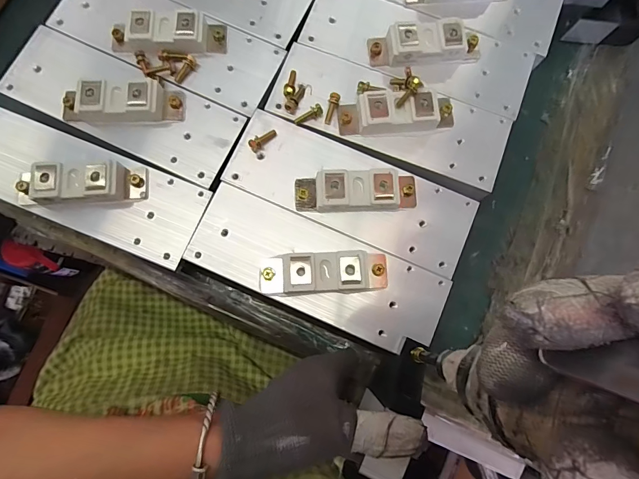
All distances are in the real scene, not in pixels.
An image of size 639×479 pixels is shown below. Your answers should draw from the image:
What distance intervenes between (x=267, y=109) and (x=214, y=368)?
0.26 m

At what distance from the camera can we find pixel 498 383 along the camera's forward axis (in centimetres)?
10.9

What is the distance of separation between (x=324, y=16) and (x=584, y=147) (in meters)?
0.26

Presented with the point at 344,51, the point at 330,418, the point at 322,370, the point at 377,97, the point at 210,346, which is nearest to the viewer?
the point at 330,418

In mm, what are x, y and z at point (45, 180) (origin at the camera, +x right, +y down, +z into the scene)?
(-192, -41, 252)

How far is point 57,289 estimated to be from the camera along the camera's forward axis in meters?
0.66

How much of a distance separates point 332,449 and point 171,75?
0.961 feet

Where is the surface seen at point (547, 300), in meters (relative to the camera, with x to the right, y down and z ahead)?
(0.057, 0.015, 0.092)

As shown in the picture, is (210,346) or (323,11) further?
(210,346)

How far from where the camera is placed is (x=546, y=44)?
1.035 feet

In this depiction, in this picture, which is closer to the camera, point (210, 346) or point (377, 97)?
point (377, 97)

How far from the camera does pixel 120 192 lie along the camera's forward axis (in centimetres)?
26.3

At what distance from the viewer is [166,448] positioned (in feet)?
0.66

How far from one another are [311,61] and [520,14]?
0.18m

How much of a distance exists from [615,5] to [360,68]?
25.6cm

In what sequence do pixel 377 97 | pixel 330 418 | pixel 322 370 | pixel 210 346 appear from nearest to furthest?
pixel 330 418
pixel 322 370
pixel 377 97
pixel 210 346

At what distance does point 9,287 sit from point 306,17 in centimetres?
71.8

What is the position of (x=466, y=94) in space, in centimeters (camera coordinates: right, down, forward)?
(12.0, -11.8, 30.4)

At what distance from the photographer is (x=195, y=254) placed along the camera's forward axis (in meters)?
0.26

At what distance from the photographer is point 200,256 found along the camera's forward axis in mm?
264

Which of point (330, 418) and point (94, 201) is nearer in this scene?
point (330, 418)

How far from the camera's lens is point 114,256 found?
0.31 m

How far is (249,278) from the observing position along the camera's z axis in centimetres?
26.2
